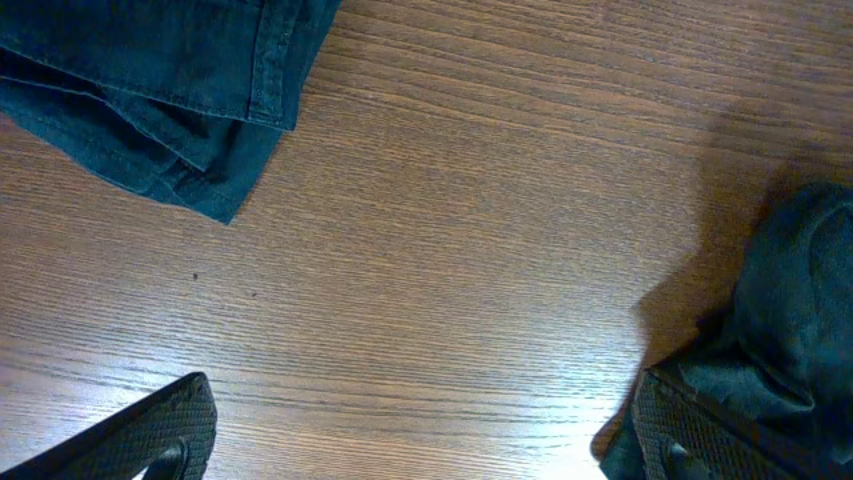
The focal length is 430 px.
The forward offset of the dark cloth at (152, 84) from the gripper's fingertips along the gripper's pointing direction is 10 cm.
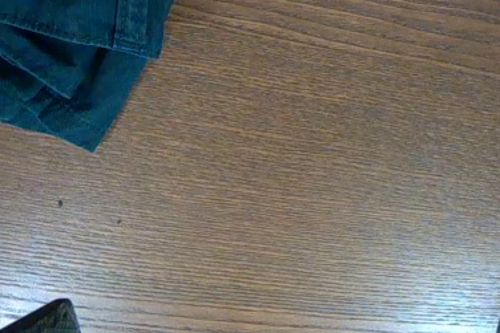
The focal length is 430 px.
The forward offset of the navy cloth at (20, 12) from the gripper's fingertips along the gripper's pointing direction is 10 cm.
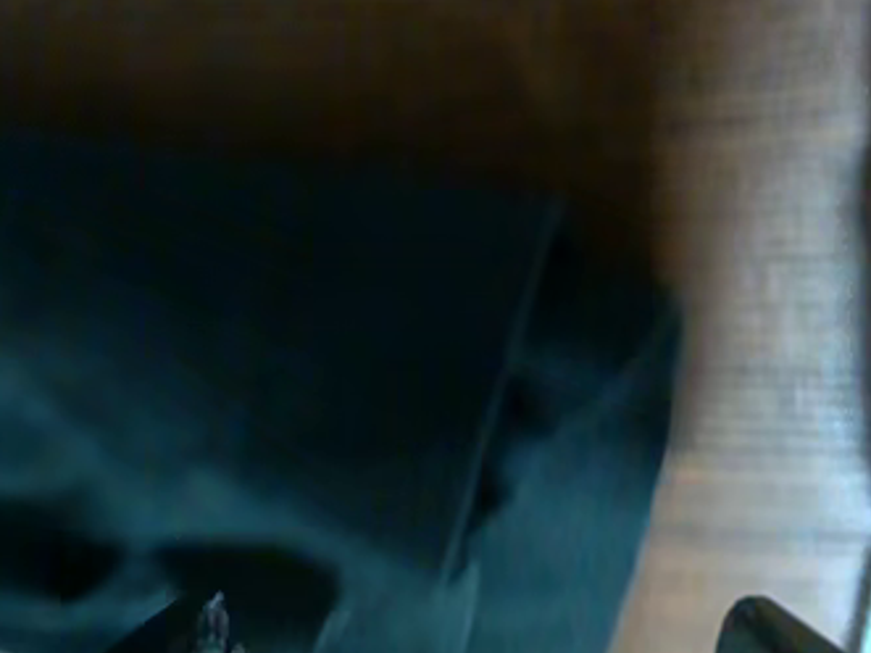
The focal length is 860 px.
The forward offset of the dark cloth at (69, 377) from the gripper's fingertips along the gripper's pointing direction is 2 cm.
